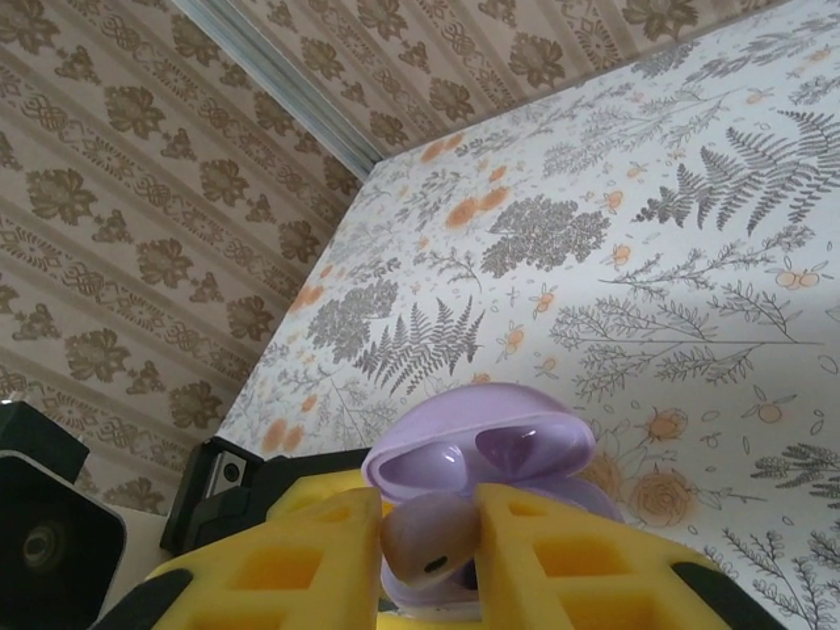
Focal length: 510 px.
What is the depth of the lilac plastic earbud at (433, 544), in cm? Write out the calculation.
Actual size ≈ 1.3 cm
Opposite edges: (424, 495), (440, 577)
Size in the image = √((440 − 424)² + (577 − 495)²) = 84 px
Distance from the camera = focal length × actual size / size in the image = 510 × 1.3 / 84 = 7.9 cm
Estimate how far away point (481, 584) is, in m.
0.091
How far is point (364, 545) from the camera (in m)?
0.071
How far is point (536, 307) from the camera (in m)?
0.384
